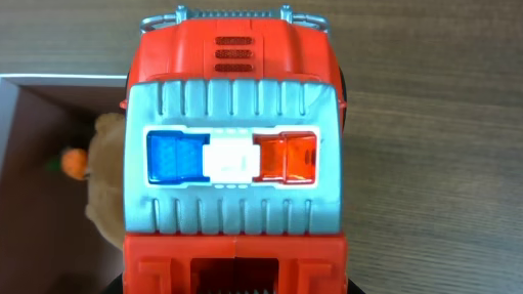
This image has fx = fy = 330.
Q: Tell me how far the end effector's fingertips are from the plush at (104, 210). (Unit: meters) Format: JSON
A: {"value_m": 0.116}
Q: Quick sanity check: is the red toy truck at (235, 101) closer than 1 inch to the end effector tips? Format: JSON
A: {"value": false}
